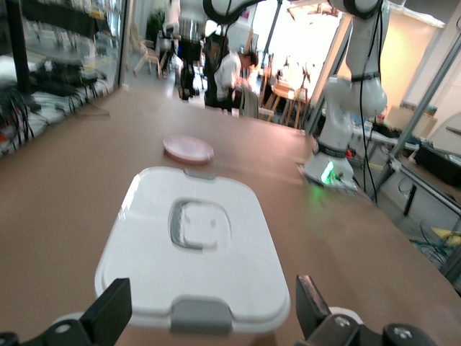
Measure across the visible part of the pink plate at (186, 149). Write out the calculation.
Real span ≈ 18.4 cm
Opposite edges: (163, 144), (213, 155)
Apparent span = √((213 - 163)² + (155 - 144)²) = 51 px
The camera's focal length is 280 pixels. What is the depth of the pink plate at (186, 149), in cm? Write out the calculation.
Distance from the camera = focal length · real span / apparent span = 280 · 18.4 / 51 = 101.0 cm
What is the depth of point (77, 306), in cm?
42.7
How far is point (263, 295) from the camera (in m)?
0.344
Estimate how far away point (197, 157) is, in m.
0.984
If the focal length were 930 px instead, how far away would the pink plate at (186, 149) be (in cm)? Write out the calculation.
Distance from the camera = focal length · real span / apparent span = 930 · 18.4 / 51 = 335.5 cm
